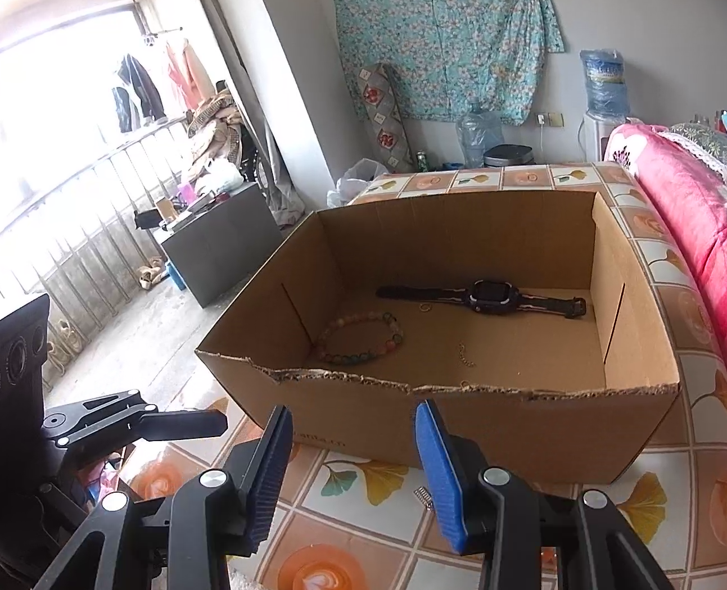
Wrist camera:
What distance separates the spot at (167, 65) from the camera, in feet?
It's roughly 5.7 ft from the lens.
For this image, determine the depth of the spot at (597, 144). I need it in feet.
4.7 ft, roughly.
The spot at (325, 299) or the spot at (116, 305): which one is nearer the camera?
The spot at (325, 299), I think.
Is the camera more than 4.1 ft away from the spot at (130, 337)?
Yes
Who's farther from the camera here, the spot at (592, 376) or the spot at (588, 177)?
The spot at (588, 177) is further away.
